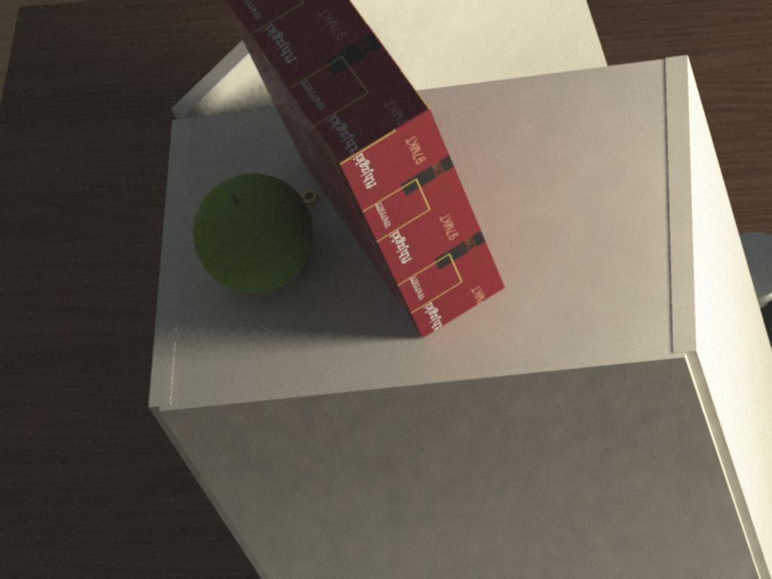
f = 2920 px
If I'm looking through this camera, how far away is the spot at (418,61) in feet? Leave out the unit.
Answer:
7.1
How much farther into the scene does the spot at (12,453) lie than the spot at (261,448) in feet? Leave out the unit.
Answer:
2.5
the depth at the box @ (372,152) in feet? Leave out the unit.
Answer:
5.6
How far apart, point to point, are the box @ (372,152) and the spot at (12,453) in feet? Leave out the unit.
Answer:
3.5
Compute the depth of the spot at (327,228) in camera coordinates. (Unit: feet) Leave out the unit.
Answer:
6.3
Give me the range from the camera to the spot at (589,467). (Unit: feet) Leave out the unit.
Answer:
6.3
